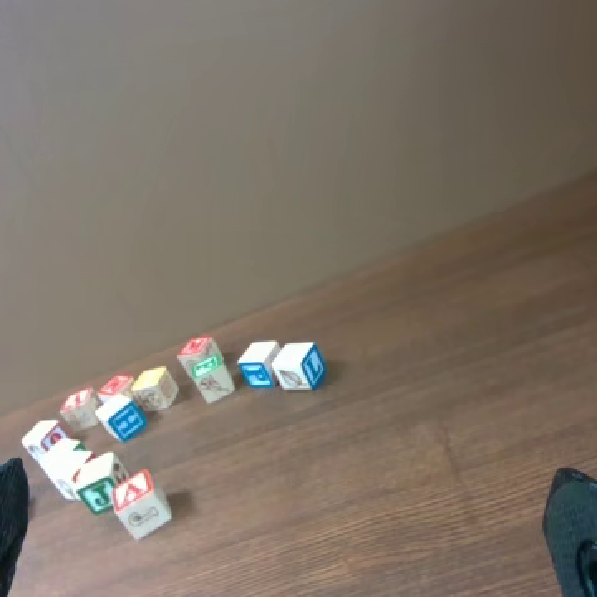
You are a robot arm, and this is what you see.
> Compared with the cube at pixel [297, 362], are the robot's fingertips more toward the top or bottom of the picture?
The robot's fingertips are nearer the bottom of the picture than the cube at pixel [297, 362].
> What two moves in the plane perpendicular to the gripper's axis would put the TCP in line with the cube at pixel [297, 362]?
To line the gripper up with the cube at pixel [297, 362] in its own frame, it should move 0.7 cm to the right and 16.2 cm down.
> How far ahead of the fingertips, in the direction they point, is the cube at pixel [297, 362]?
To be level with the cube at pixel [297, 362], the gripper must still advance 31.0 cm.
